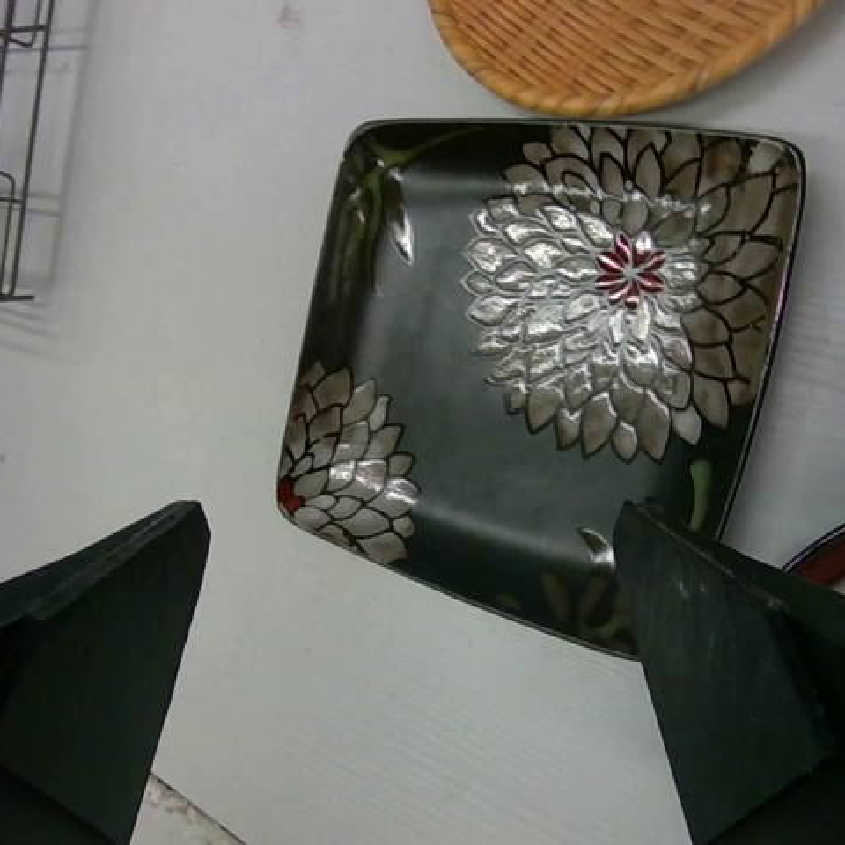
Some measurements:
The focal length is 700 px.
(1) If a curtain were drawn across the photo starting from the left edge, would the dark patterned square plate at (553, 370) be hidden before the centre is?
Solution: no
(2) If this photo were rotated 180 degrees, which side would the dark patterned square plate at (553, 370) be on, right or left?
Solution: left
